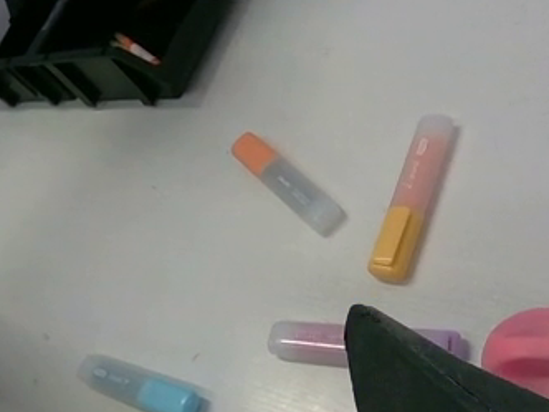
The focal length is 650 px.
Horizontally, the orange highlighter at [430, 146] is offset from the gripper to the right.
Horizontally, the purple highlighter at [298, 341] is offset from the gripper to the right.
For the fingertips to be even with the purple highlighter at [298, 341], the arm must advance 13.0cm.
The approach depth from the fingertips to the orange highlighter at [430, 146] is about 23.2cm.
